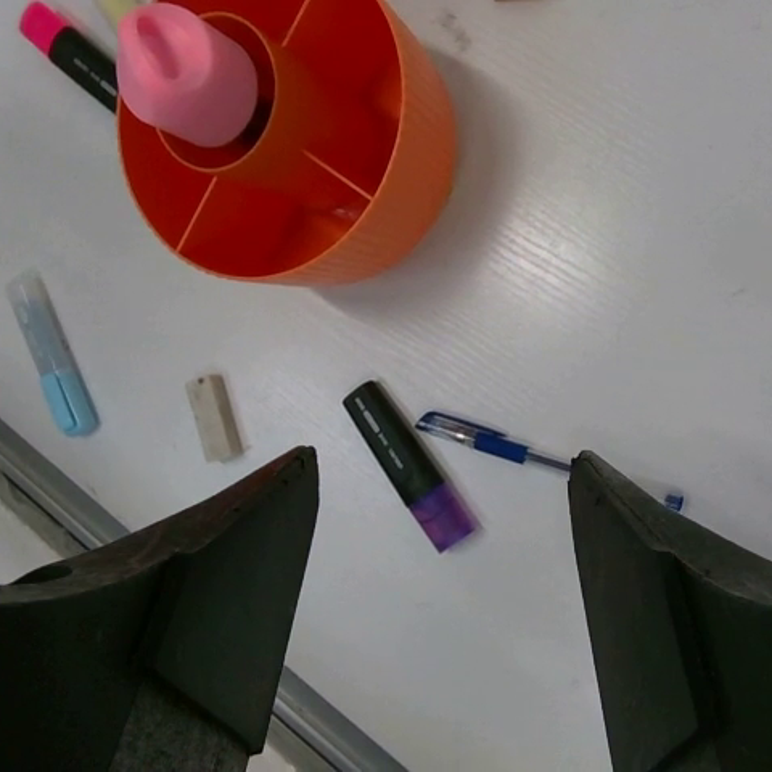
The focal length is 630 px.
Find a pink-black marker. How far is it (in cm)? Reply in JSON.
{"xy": [45, 28], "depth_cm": 40.4}
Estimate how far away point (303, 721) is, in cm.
41.1
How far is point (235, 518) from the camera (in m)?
0.099
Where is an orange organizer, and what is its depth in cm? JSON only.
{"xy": [320, 213], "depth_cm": 34.7}
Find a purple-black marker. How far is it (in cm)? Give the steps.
Pixel: (446, 521)
Opposite edges: (357, 389), (458, 540)
Apparent size = √((458 − 357)² + (540 − 389)²) = 182 px
Physical size ≈ 10.3 cm
Distance from the camera = focal length × physical size ÷ apparent size = 630 × 10.3 ÷ 182 = 35.7 cm
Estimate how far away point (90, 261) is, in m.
0.429
